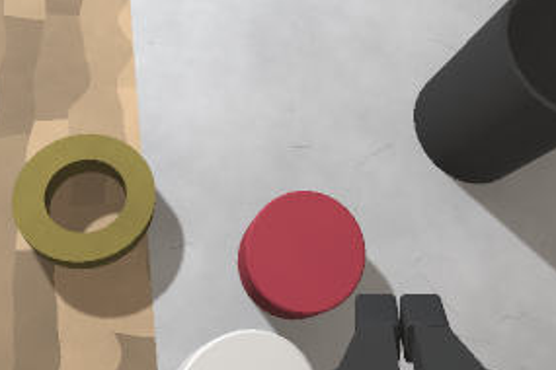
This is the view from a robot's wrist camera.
The left/right displacement of the roll of tape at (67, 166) relative to the tool tip is 13 centimetres left.
To line up on the mug, the camera view shows the gripper should go up.
In the wrist camera view, aligning the jaws with the spot at (531, 14) takes a move of 8 centimetres right and 8 centimetres up.
Considering the cylinder located at (301, 256) and the spot at (106, 185), the one nearest the gripper tips turns out to be the cylinder located at (301, 256).
With the gripper as reference, the mug sits to the right.
With respect to the fingers, the spot at (336, 232) is located on the left.
